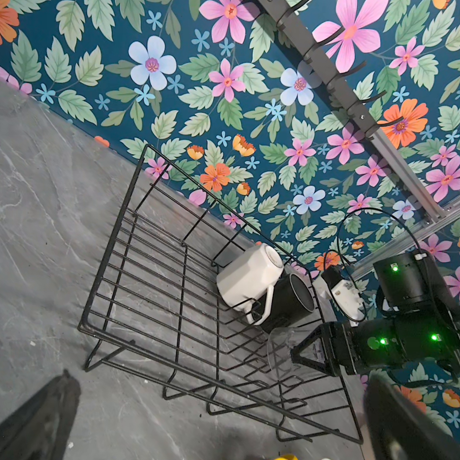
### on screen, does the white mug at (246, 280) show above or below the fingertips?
above

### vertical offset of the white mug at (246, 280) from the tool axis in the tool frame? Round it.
down 23 centimeters

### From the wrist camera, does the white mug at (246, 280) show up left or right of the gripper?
right

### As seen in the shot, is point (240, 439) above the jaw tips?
no

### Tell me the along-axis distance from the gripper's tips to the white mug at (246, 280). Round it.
about 36 centimeters

